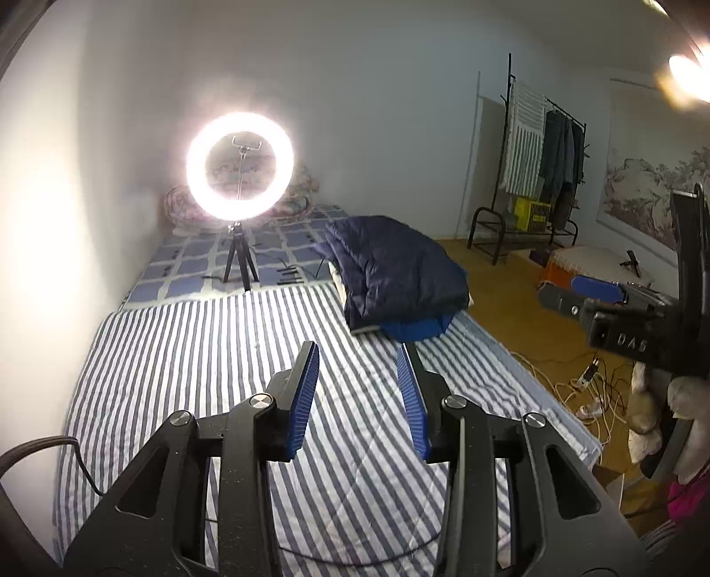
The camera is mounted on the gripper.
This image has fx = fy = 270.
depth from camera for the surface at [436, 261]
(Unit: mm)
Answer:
The camera is 524 mm from the surface at [436, 261].
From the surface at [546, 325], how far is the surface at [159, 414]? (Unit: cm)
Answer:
The distance is about 164 cm.
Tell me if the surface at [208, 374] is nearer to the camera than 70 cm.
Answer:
Yes.
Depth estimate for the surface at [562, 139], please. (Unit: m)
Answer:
1.72 m or so.
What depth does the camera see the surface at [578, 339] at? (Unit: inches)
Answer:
Somewhere near 43 in.
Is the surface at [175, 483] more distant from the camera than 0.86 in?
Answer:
Yes.
